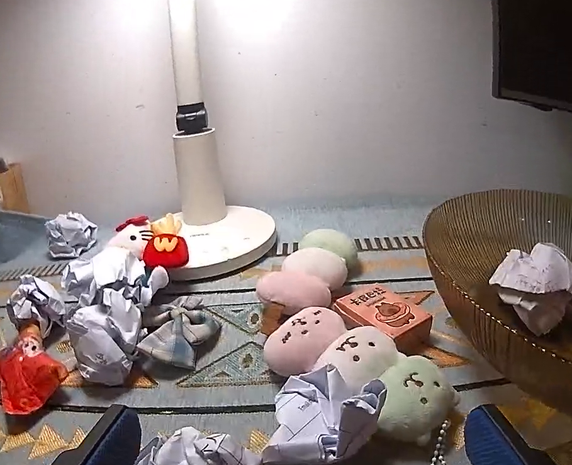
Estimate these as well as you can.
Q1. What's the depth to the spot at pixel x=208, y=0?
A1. ~38.5 centimeters

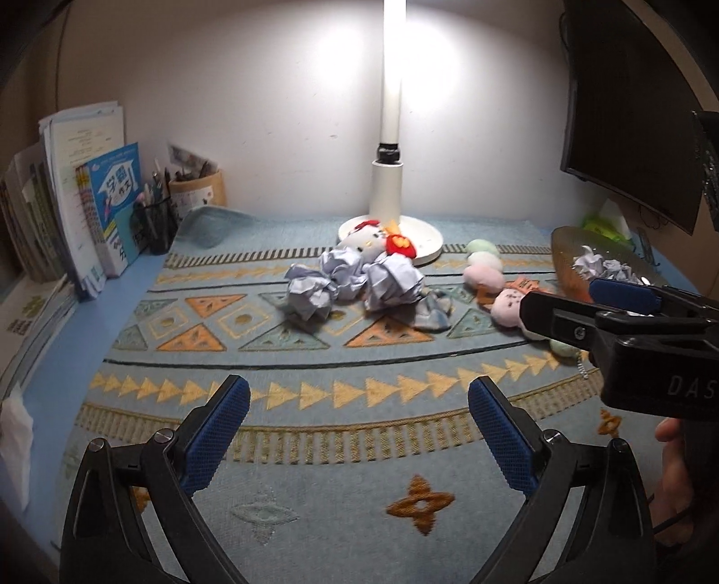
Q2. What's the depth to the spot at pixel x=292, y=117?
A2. ~35.9 centimeters

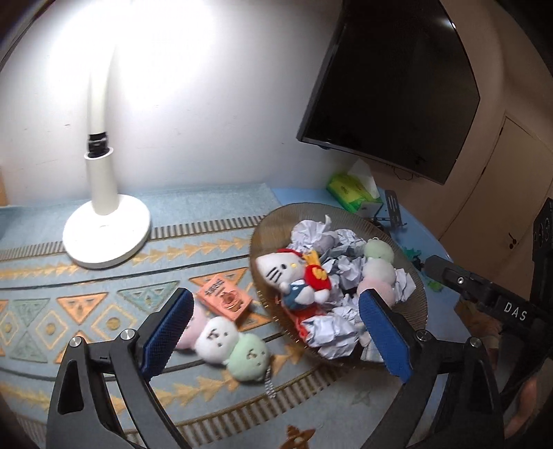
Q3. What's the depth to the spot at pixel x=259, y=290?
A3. ~19.4 centimeters

